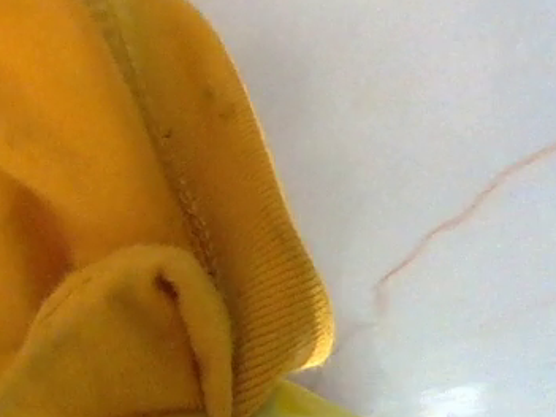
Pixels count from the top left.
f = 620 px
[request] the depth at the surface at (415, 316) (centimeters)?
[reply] 17.4 cm
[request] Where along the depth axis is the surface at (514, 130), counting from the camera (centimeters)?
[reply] 16.6 cm
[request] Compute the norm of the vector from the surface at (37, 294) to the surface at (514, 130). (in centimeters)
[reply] 13.2 cm
